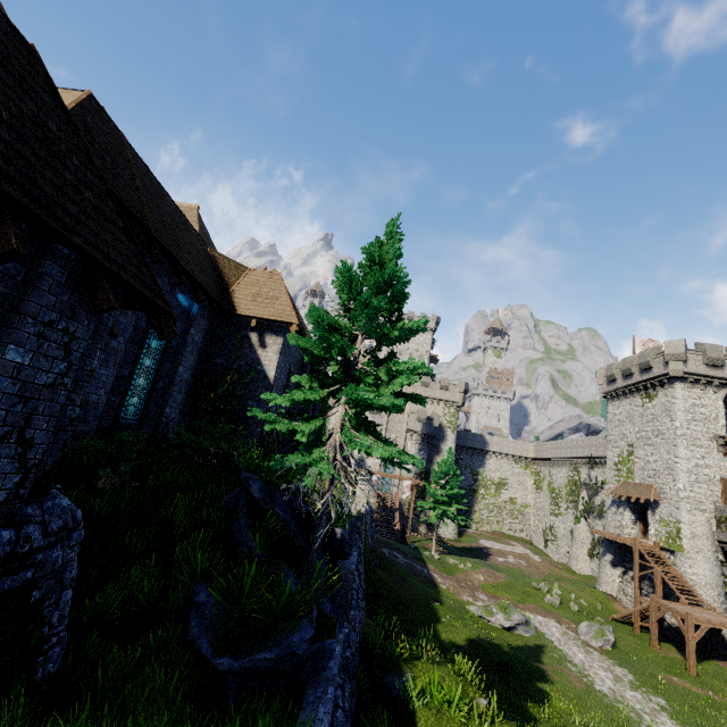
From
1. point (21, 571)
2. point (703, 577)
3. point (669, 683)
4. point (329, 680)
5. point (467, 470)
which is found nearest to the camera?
point (21, 571)

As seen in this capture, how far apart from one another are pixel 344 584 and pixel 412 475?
44194 mm

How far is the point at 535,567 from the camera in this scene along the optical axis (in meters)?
43.2

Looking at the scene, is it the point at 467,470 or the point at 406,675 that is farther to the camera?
the point at 467,470

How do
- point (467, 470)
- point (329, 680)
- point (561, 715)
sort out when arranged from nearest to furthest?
1. point (329, 680)
2. point (561, 715)
3. point (467, 470)

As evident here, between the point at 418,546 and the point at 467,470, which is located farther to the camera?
the point at 467,470

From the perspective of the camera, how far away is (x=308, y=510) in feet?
29.7

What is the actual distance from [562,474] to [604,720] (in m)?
41.4

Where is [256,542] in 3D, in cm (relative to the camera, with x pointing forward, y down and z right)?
(769, 379, -227)

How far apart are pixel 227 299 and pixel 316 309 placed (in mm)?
8450

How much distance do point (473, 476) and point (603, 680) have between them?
1723 inches

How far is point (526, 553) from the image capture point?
48.9 meters

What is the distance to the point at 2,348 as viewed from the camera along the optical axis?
429cm

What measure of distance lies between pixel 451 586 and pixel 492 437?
37537mm

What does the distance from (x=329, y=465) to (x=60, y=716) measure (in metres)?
5.42

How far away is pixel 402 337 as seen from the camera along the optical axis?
1001 cm

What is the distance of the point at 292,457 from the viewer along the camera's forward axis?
27.6 ft

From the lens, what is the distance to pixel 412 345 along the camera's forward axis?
71.8 metres

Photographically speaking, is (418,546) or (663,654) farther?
(418,546)

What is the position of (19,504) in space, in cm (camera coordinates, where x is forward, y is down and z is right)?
(468, 182, -442)

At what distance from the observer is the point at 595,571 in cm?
4212

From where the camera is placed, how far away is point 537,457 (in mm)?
60781

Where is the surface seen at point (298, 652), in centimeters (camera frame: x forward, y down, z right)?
(568, 452, -102)
